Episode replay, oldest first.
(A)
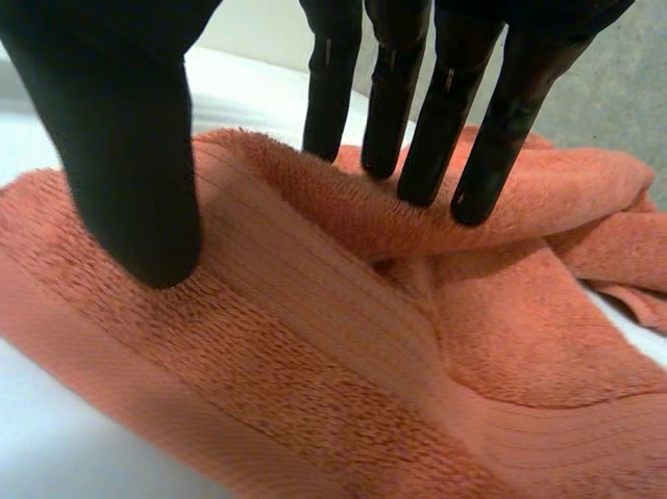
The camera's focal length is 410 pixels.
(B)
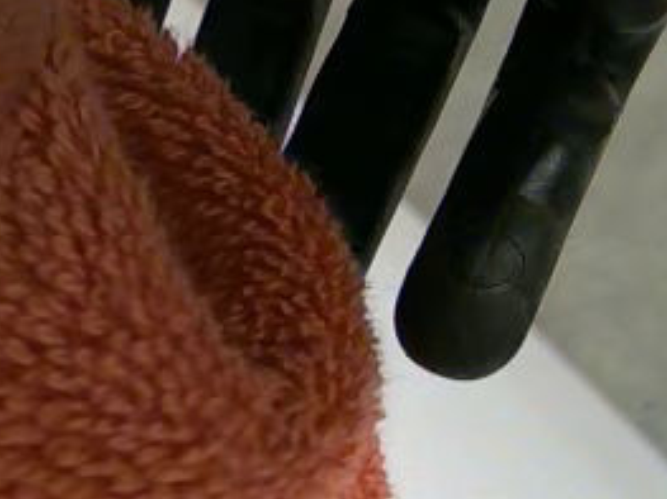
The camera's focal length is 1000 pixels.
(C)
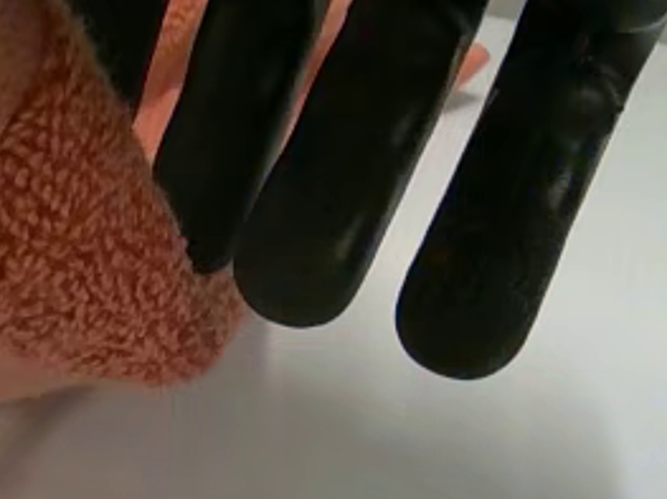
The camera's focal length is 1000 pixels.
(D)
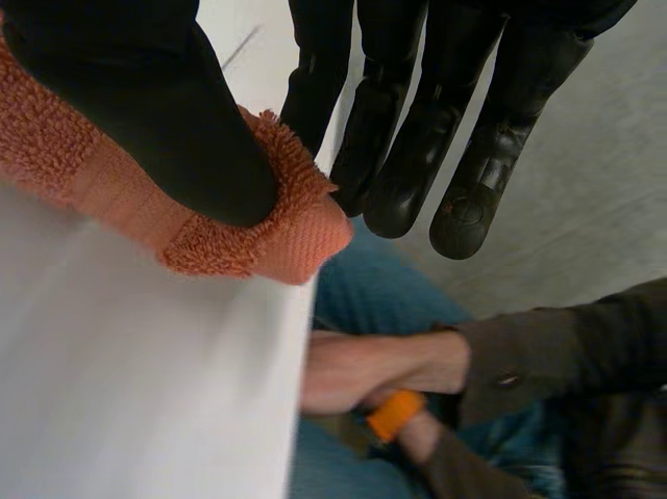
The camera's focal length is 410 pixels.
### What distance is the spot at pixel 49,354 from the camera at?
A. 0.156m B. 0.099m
A. 0.156m

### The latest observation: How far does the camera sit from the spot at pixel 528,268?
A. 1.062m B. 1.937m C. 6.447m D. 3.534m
A. 1.062m

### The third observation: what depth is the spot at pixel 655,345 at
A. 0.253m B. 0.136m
A. 0.253m

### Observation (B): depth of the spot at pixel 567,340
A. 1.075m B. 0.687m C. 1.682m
B. 0.687m

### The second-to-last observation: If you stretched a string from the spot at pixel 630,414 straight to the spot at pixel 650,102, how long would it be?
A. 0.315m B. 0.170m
A. 0.315m

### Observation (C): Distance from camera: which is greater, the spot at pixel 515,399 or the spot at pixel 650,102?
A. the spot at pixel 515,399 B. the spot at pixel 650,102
B. the spot at pixel 650,102

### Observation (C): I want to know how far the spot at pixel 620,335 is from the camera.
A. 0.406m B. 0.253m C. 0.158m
B. 0.253m

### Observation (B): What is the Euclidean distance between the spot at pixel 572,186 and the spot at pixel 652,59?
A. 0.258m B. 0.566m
B. 0.566m

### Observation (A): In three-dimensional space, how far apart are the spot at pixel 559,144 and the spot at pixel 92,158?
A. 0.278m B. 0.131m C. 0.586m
C. 0.586m

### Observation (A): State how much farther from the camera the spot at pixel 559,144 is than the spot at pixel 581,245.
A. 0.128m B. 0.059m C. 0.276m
C. 0.276m

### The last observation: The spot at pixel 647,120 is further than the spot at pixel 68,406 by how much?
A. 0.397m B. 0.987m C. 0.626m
C. 0.626m

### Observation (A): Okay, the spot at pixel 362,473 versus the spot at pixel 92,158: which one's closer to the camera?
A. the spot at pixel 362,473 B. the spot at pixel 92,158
B. the spot at pixel 92,158

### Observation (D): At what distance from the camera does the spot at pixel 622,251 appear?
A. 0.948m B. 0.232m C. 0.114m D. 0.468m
A. 0.948m

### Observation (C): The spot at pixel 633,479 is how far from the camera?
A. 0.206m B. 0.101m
A. 0.206m

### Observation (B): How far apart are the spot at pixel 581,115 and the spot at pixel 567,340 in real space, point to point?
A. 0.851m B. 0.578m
B. 0.578m

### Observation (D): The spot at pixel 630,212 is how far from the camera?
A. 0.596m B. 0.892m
B. 0.892m

